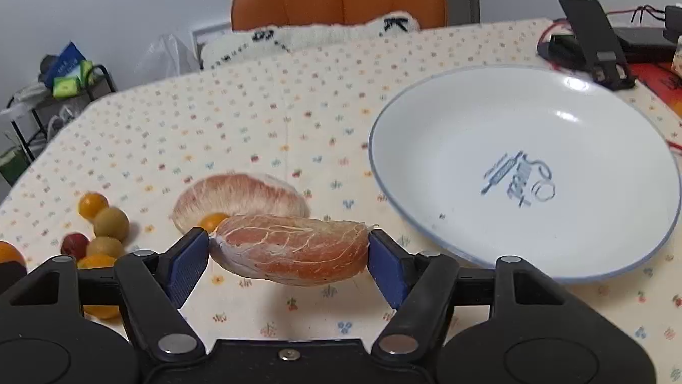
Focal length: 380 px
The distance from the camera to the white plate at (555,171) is 20.3 centimeters.
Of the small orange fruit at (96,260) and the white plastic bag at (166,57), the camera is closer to the small orange fruit.
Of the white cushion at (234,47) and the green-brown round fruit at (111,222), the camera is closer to the green-brown round fruit.
